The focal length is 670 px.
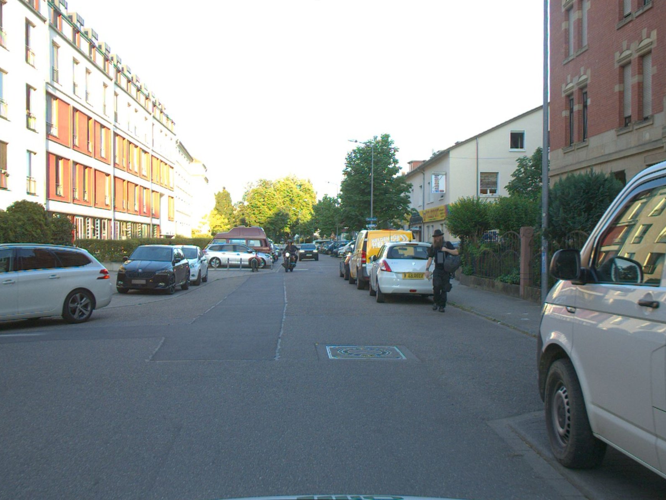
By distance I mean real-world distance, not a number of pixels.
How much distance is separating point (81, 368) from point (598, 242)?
585cm

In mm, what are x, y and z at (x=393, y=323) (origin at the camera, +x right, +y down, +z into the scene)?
(1098, 1252, 12155)

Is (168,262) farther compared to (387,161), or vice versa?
(387,161)

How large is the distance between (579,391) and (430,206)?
172ft

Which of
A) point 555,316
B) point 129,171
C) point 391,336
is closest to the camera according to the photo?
point 555,316

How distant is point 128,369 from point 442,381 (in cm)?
354

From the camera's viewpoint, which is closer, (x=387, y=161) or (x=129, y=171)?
(x=387, y=161)

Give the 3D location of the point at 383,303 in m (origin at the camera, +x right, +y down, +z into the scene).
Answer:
(1.23, 1.22, 16.29)

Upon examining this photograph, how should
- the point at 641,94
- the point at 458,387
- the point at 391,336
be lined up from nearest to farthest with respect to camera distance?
the point at 458,387, the point at 391,336, the point at 641,94

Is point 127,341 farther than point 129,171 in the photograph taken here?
No

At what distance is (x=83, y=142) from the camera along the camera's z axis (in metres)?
47.5

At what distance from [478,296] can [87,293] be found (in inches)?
399

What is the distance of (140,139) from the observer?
6447cm

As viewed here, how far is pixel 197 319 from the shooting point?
12676 millimetres

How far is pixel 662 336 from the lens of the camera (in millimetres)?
3504

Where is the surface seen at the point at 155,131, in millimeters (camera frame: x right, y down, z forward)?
(-19025, -12086, 71624)

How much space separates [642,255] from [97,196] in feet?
168

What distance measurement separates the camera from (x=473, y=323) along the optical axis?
482 inches

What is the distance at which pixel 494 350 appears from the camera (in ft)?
30.7

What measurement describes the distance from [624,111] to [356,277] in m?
11.3

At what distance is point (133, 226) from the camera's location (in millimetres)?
62416

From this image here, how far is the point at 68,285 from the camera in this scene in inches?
487

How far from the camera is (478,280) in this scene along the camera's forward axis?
21.3 metres
